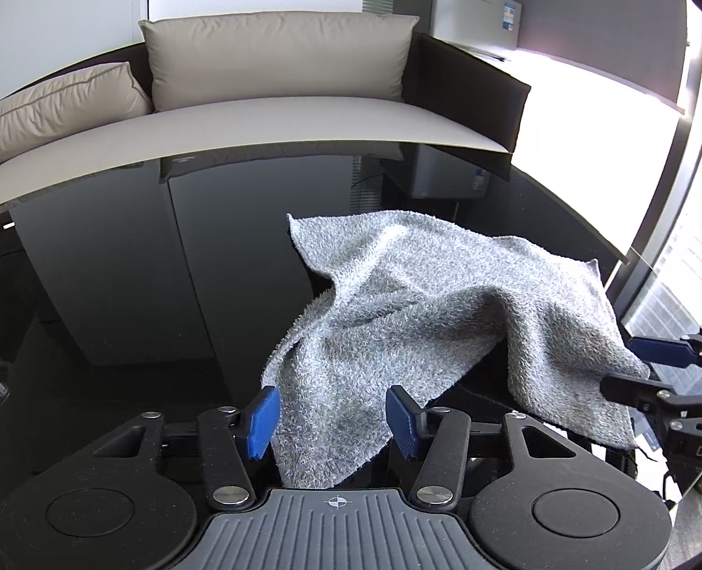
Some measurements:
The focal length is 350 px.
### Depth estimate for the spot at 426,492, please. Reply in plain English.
Looking through the camera, the spot at 426,492 is about 5.9cm away.

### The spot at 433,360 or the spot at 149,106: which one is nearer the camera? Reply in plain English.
Depth-wise, of the spot at 433,360 and the spot at 149,106, the nearer is the spot at 433,360.

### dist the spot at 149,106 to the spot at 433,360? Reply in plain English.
The spot at 149,106 and the spot at 433,360 are 135.7cm apart.

